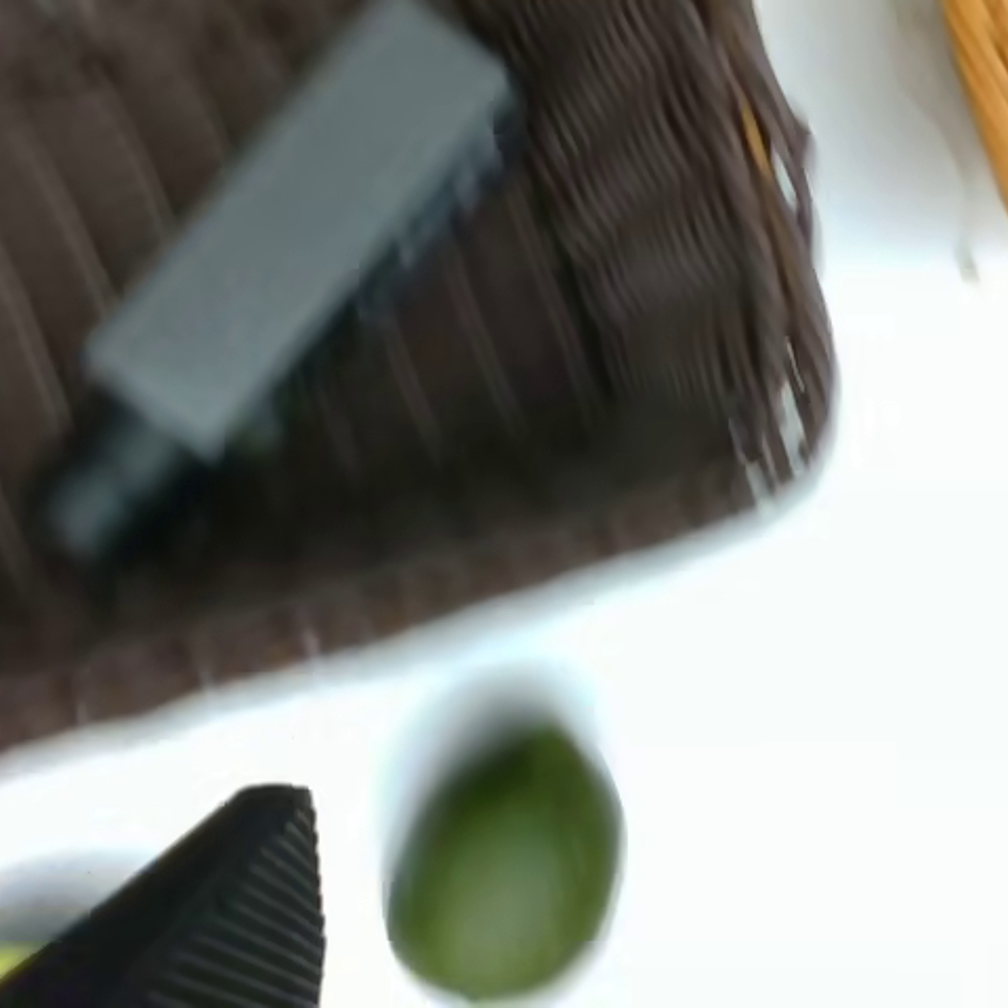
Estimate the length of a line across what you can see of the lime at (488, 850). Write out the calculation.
Actual size ≈ 5.4 cm
Edges: (423, 813), (605, 917)
Apparent size = sqrt((605 - 423)^2 + (917 - 813)^2) = 210 px
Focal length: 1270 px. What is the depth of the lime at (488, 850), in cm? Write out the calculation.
Depth = focal length * actual size / apparent size = 1270 * 5.4 / 210 = 32.7 cm
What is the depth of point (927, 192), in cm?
34.7
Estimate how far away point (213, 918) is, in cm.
9.6
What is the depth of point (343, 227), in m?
0.263
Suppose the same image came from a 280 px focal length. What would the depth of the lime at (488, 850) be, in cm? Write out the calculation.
Depth = focal length * actual size / apparent size = 280 * 5.4 / 210 = 7.2 cm
